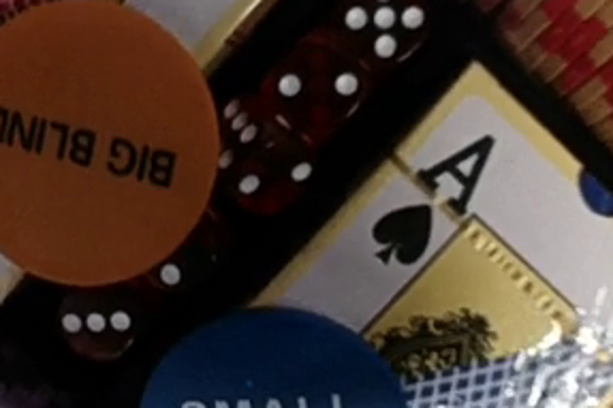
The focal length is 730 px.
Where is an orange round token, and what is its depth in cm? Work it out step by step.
Position in the image: (82, 135)
Endpoints: (84, 1), (84, 285)
Size in pixels = 285 - 1 = 284 px
Real size ≈ 4.8 cm
Depth = focal length · real size / size in pixels = 730 · 4.8 / 284 = 12.3 cm
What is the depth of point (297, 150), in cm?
12.5
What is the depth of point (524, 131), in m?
0.12
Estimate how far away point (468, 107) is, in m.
0.12
